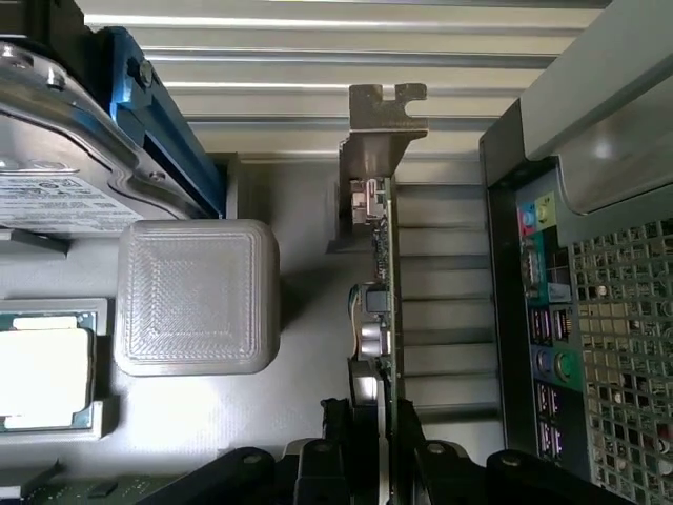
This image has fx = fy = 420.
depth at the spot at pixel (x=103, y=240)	0.210 meters.
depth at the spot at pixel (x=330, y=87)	0.240 meters.
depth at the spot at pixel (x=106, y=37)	0.093 meters.
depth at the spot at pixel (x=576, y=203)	0.171 meters.
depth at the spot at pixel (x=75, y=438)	0.191 meters.
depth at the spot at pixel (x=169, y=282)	0.075 meters.
